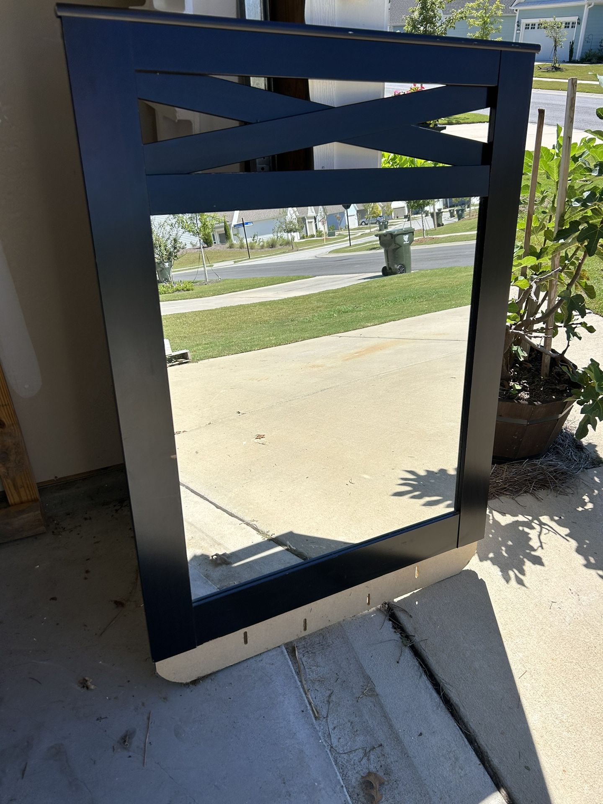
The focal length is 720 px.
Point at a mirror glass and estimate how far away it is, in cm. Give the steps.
Position in the image: (312, 374)
Endpoints: (254, 577), (363, 204)
Apparent size = √((363 − 254)² + (577 − 204)²) = 389 px
Real size ≈ 84.5 cm
Depth = focal length × real size ÷ apparent size = 720 × 84.5 ÷ 389 = 156.4 cm
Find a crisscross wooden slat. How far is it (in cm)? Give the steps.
Position in the image: (328, 130)
Endpoints: (145, 154), (482, 106)
Apparent size = √((482 − 145)² + (154 − 106)²) = 340 px
Real size ≈ 62.6 cm
Depth = focal length × real size ÷ apparent size = 720 × 62.6 ÷ 340 = 132.6 cm
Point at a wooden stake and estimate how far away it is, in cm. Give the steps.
Position in the image: (560, 213)
Endpoints: (545, 374), (572, 78)
Apparent size = √((572 − 545)² + (374 − 78)²) = 297 px
Real size ≈ 91.6 cm
Depth = focal length × real size ÷ apparent size = 720 × 91.6 ÷ 297 = 222.1 cm
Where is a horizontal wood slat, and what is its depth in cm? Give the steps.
Position in the image: (310, 56)
Endpoints: (132, 47), (499, 63)
Apparent size = √((499 − 132)² + (63 − 47)²) = 367 px
Real size ≈ 64.4 cm
Depth = focal length × real size ÷ apparent size = 720 × 64.4 ÷ 367 = 126.3 cm
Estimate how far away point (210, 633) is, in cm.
152.8
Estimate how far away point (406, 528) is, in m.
1.729
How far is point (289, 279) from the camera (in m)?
1.475
